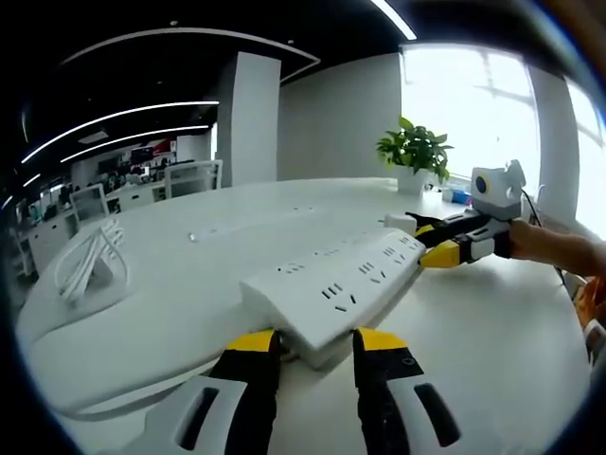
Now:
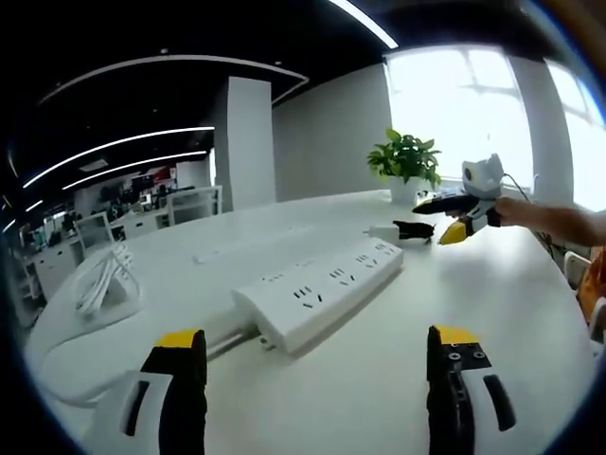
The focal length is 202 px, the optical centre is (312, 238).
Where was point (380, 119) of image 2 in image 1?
[390, 108]
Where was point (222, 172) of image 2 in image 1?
[223, 148]
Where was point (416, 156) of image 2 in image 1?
[427, 149]
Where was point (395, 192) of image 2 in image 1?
[401, 182]
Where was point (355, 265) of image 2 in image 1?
[384, 260]
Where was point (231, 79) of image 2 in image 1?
[240, 54]
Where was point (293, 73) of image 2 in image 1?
[304, 53]
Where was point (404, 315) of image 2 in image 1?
[434, 319]
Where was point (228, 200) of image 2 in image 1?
[228, 175]
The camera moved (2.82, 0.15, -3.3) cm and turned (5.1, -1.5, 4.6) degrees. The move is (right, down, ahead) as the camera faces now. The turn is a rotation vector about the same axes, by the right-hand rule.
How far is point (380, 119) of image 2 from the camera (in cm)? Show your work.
Same point in image 1: (390, 108)
Lens distortion: too large to triangulate
Depth ~ 204.1 cm
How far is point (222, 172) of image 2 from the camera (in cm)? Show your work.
Same point in image 1: (223, 148)
Lens distortion: too large to triangulate
Depth ~ 252.4 cm
